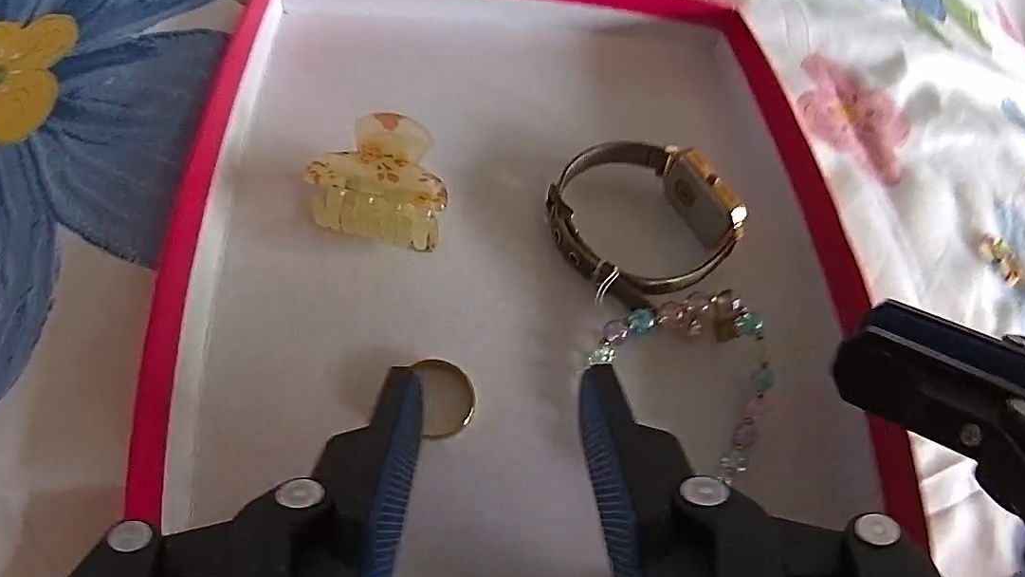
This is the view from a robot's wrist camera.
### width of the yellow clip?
~4.0 centimetres

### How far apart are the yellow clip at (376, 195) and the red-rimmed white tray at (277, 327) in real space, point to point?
~4.9 centimetres

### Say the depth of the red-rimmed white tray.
~16.2 centimetres

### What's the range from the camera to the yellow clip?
~16.6 centimetres

